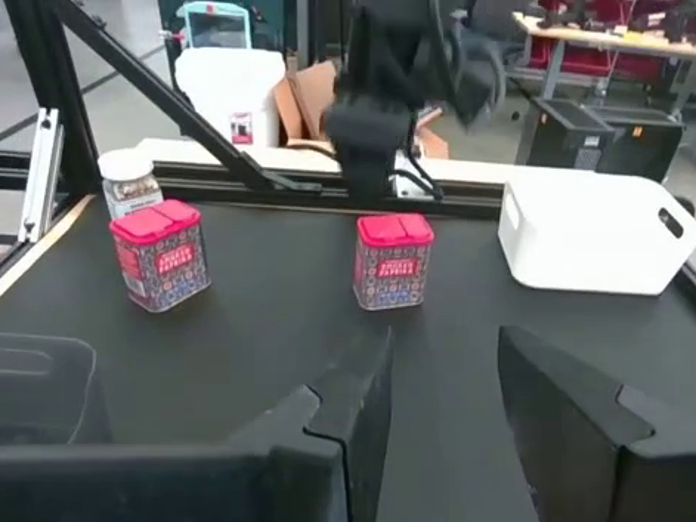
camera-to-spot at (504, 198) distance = 557 mm
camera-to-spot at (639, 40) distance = 2856 mm
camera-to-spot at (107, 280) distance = 495 mm
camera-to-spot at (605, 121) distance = 2202 mm
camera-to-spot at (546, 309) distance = 481 mm
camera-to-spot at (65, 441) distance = 350 mm
